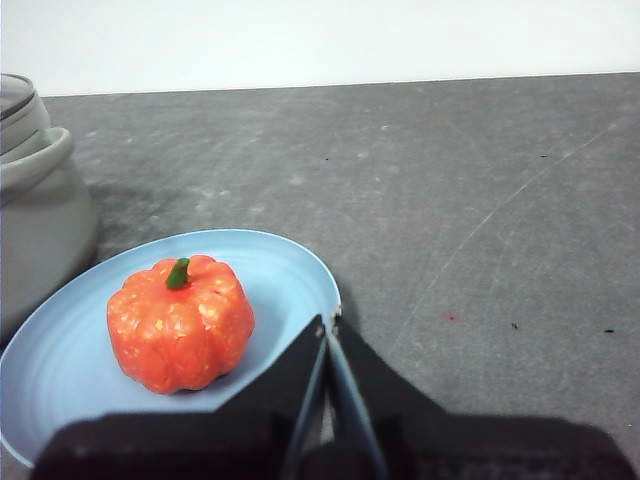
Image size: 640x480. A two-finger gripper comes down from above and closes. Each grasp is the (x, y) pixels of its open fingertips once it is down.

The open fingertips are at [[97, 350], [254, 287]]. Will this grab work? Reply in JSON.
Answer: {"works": true}

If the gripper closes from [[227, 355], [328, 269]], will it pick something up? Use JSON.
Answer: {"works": false, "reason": "finger_hits_object"}

